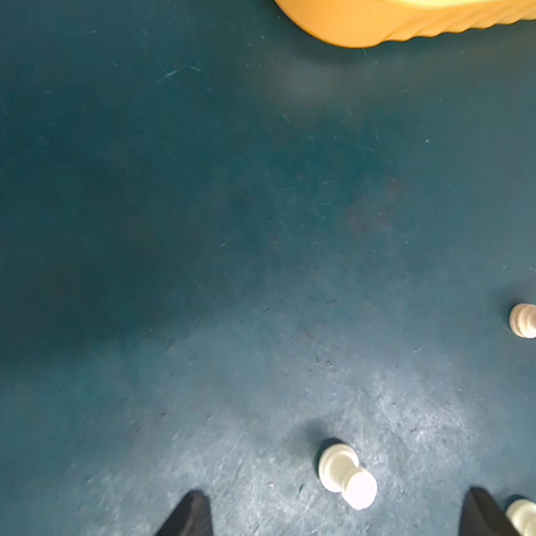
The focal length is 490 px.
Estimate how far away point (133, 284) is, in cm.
17.7
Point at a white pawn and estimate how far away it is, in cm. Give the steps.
Position in the image: (348, 477)
Opposite edges: (324, 449), (367, 507)
Size in the image = sqrt((367 - 324)**2 + (507 - 449)**2) = 72 px
True size ~ 2.7 cm
Distance from the camera = focal length * true size / size in the image = 490 * 2.7 / 72 = 18.4 cm
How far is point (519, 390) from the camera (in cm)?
23.7
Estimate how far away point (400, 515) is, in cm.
21.1
